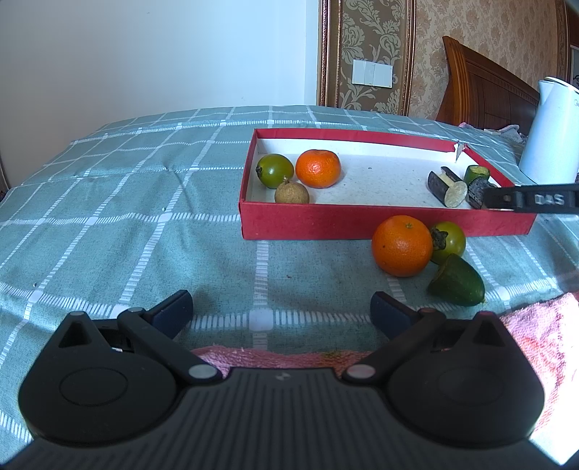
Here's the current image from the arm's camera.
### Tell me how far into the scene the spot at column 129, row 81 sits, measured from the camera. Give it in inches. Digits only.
26.4

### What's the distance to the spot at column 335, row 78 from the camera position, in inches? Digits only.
30.4

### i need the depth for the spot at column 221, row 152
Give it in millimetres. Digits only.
357

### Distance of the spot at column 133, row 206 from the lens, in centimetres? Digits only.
24.1

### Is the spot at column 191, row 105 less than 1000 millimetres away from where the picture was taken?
yep

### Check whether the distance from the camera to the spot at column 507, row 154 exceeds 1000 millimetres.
nope

